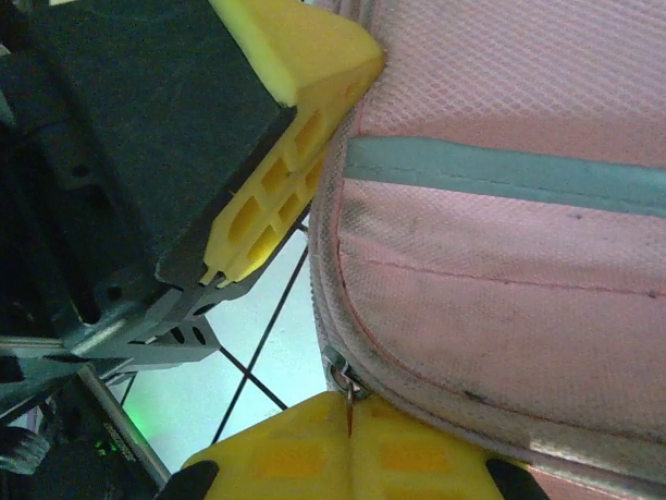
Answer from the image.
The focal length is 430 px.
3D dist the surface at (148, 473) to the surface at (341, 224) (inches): 12.1
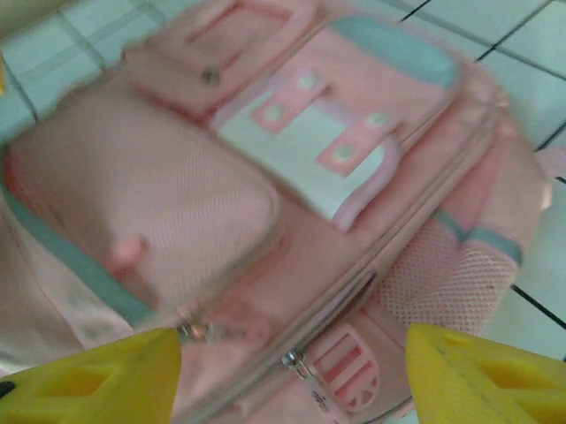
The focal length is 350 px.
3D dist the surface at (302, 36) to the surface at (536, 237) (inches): 9.1
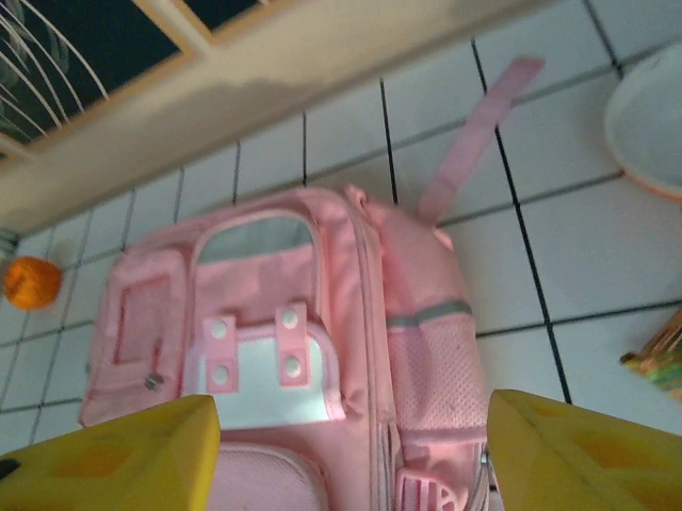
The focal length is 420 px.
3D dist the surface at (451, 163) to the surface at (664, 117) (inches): 6.0
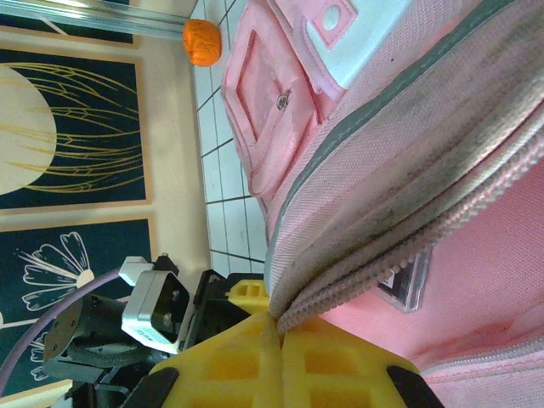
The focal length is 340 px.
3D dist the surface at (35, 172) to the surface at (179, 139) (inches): 11.7
